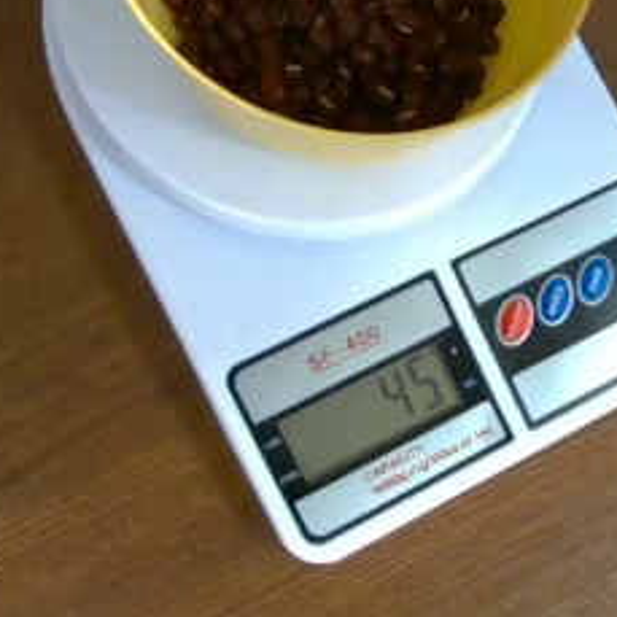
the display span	5.1 cm.
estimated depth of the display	25.5 cm.
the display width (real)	1.9 cm.
